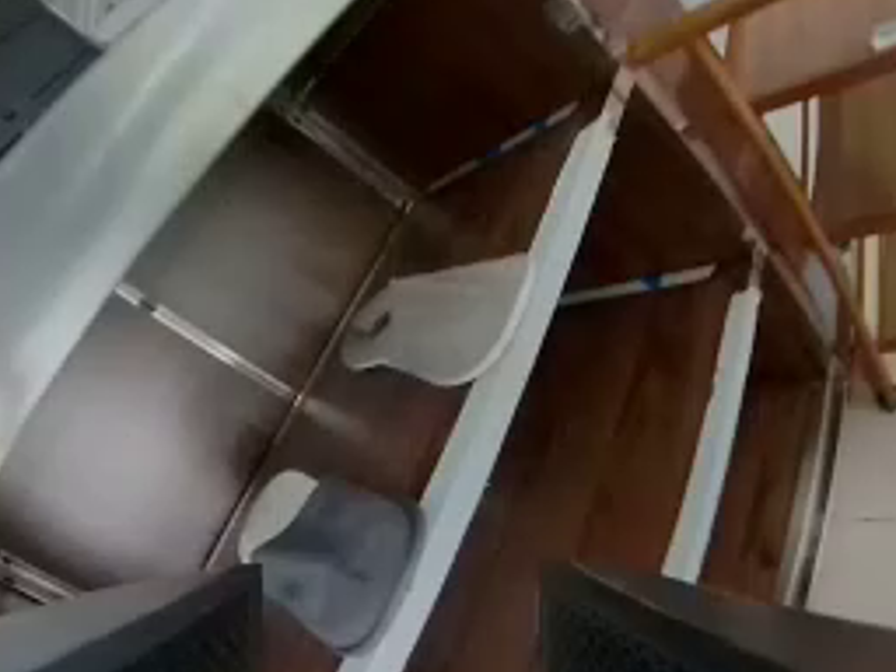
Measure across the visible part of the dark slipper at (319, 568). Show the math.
True size ≈ 9.5 cm
Edges: (295, 617), (359, 489)
Apparent size = √((359 − 295)² + (617 − 489)²) = 143 px
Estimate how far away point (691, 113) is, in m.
0.489
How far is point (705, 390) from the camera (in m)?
0.550
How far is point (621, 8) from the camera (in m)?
0.561
